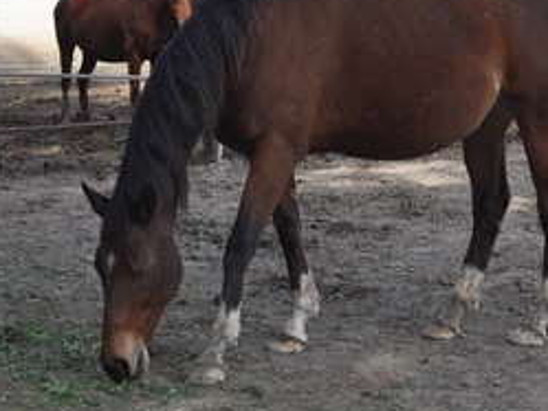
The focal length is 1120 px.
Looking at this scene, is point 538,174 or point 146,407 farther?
point 538,174

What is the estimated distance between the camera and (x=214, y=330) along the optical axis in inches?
175

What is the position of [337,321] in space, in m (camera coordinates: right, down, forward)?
(0.30, 0.54, 5.20)

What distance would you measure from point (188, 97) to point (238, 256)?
0.67 meters

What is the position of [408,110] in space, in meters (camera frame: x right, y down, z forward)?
(0.58, -0.41, 4.79)

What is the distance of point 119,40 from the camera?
41.7ft

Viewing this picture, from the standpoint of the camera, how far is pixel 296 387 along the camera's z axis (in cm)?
429

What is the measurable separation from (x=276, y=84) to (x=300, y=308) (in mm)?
1030

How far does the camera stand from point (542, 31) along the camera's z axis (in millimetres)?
4961

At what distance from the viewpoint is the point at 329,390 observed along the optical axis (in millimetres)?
4276

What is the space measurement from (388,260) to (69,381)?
2614 millimetres

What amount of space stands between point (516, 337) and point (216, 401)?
4.93ft

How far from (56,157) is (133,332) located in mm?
6113

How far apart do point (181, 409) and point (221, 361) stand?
1.36 feet

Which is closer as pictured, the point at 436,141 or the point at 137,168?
the point at 137,168

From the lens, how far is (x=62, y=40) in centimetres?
1338

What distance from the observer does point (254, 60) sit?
14.5 ft

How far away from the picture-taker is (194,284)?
581 cm

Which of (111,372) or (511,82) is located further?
(511,82)

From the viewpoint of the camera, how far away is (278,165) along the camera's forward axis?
4451mm

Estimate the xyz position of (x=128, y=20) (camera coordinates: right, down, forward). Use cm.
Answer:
(-163, -208, 1247)
